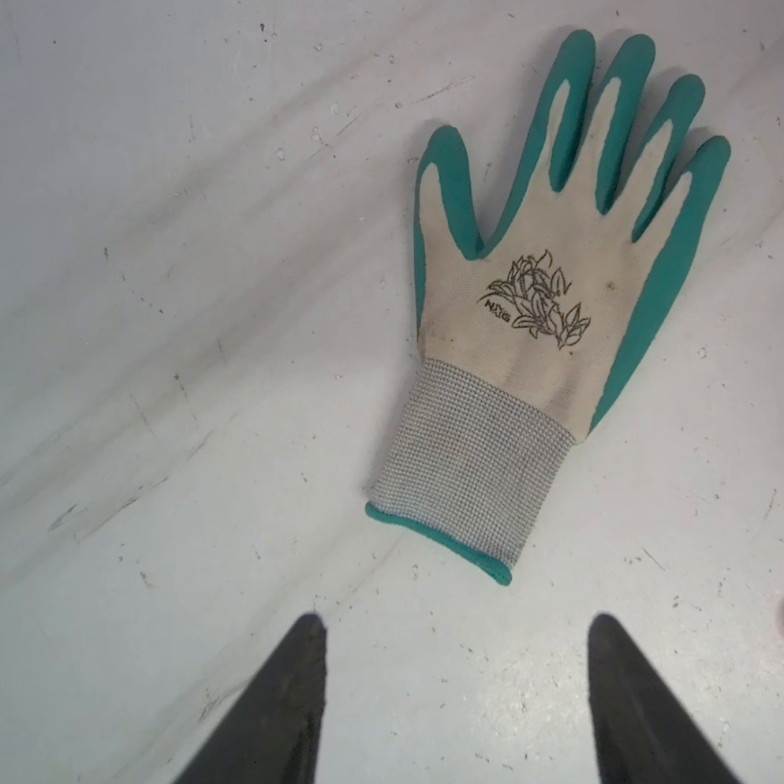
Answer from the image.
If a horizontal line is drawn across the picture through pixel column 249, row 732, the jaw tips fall above it.
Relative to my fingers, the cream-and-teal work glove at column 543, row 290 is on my right.
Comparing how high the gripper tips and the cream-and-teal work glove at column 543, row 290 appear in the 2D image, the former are lower.
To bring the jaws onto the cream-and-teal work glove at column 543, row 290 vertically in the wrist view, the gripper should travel 2 mm up.
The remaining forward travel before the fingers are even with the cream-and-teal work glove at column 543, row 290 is 158 mm.
